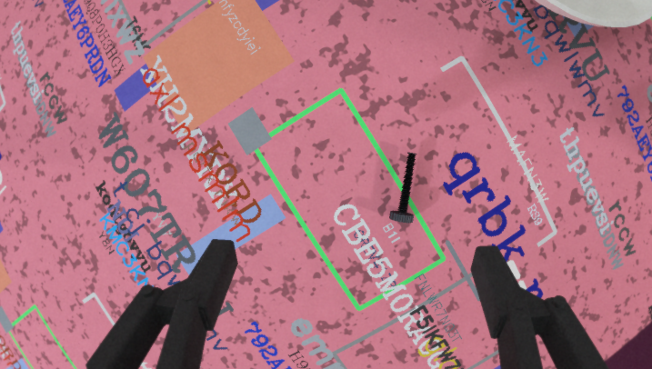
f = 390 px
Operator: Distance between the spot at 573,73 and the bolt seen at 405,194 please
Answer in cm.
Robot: 12.1
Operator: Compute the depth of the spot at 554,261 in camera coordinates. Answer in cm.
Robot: 19.1
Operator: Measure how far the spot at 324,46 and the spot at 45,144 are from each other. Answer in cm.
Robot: 18.6
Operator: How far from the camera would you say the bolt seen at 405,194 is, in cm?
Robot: 18.5
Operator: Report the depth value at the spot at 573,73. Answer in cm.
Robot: 18.1
